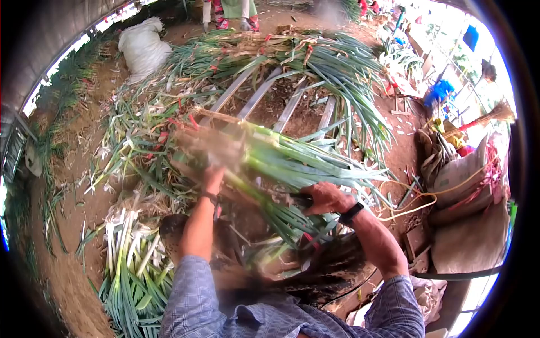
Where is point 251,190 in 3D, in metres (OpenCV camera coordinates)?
(-0.023, 0.098, 0.591)

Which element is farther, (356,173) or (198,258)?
(356,173)

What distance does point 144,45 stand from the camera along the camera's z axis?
1053 mm

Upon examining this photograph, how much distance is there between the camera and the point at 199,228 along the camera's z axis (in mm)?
367

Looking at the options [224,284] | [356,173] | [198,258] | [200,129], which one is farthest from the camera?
[200,129]

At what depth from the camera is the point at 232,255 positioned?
2.206ft

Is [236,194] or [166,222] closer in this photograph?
[166,222]

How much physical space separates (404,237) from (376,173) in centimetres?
52.2

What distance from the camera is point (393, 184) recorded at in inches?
34.75

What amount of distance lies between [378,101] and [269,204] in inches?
53.92

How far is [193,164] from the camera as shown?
69.0cm

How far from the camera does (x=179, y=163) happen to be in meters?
0.674

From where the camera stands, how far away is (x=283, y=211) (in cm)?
55.4

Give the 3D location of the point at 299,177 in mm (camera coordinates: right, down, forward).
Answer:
(135, 51, 559)

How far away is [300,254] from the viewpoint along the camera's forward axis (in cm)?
74.5

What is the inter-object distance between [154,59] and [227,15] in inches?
37.13

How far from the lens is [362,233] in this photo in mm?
326

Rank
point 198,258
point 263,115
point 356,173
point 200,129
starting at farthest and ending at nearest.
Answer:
1. point 263,115
2. point 200,129
3. point 356,173
4. point 198,258

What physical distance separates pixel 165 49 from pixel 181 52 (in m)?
0.304

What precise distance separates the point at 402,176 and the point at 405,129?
456mm

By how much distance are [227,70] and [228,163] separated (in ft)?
3.089

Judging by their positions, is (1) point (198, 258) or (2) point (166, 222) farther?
(2) point (166, 222)

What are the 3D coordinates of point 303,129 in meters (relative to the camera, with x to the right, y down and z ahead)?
(0.284, -0.209, 1.066)
